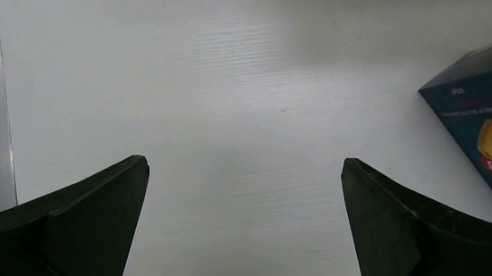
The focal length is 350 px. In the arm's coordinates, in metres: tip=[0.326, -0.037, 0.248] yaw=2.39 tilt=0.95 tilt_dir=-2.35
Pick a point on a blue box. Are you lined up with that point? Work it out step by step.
Blue box: pixel (489, 97)
Spot straight below the gripper: (245, 156)
Offset right in the image ≈ 0.196 m
Offset up in the image ≈ 0.048 m
Image right, in the arm's axes = (cos(yaw), sin(yaw)) = (cos(2.39), sin(2.39)) = (-0.731, 0.683)
Image up, in the arm's axes = (-sin(yaw), cos(yaw)) = (-0.683, -0.731)
Move = offset right × image right + offset up × image up = 0.196 × (-0.731, 0.683) + 0.048 × (-0.683, -0.731) = (-0.176, 0.099) m
Target = tip + move = (0.326, -0.037) + (-0.176, 0.099) = (0.150, 0.062) m
Length of the move = √((-0.176)² + 0.099²) = 0.202 m
Lined up (within 0.02 m)? 0.202 ≥ 0.02, so no
